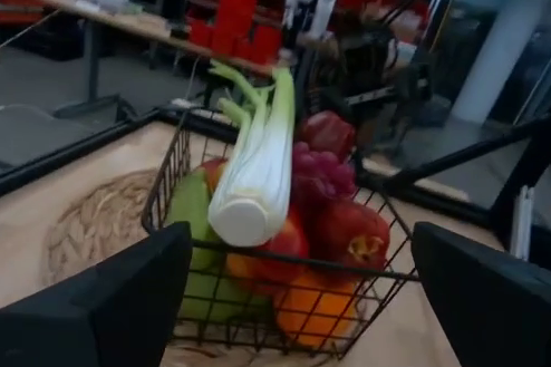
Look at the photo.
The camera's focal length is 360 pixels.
Input: gap between jaw tips and the green pear-like fruit at pixel [191, 194]?
1) 10.2 cm
2) 23.8 cm
3) 6.7 cm
4) 15.6 cm
Output: 2)
